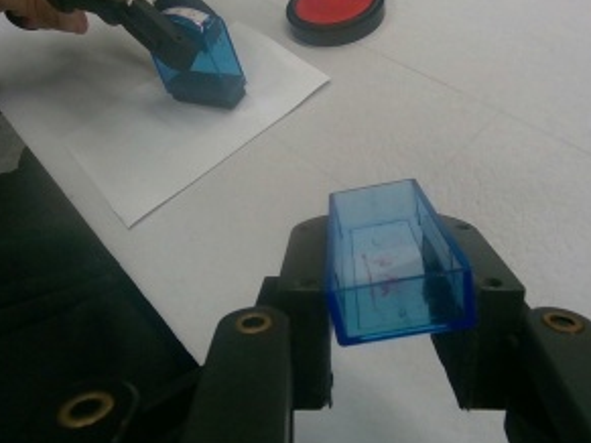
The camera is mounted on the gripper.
Input: ok so the stamp located at (200, 61) and the spot at pixel (476, 159), which one is further away from the camera in this shot
Output: the stamp located at (200, 61)
Input: Using depth, how far is the stamp located at (200, 61) from the spot at pixel (332, 53)? Round it.
Output: around 9 cm
Input: Where along the depth axis is the sheet located at (206, 137), counting from the camera? Round it.
Output: around 27 cm
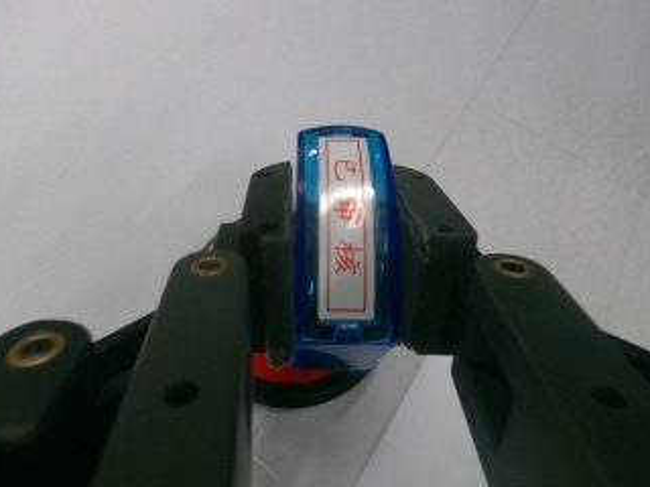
Input: ok so the spot at pixel (289, 274) and the spot at pixel (122, 230), which one is further away from the camera in this shot
Output: the spot at pixel (122, 230)
Input: Using depth, how far is the blue stamp located at (344, 238) from the spot at pixel (17, 122)? Round it.
Output: around 16 cm
Input: Where along the depth axis is the spot at pixel (405, 459), counting from the camera? Round it.
Output: around 14 cm
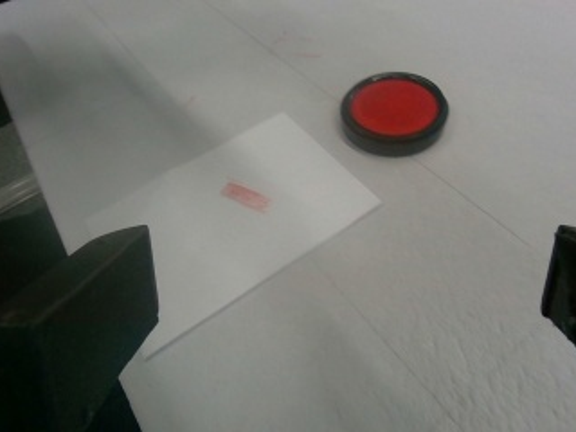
Input: ok so the spot at pixel (90, 254) and the sheet located at (229, 234), which one is further away from the camera in this shot
Output: the sheet located at (229, 234)
Input: Using depth, how far is the sheet located at (229, 234) from the spot at pixel (182, 332)? Round it.
Output: around 6 cm
Input: Where along the depth axis is the spot at pixel (193, 252), counting from the camera? Round it.
Output: around 22 cm
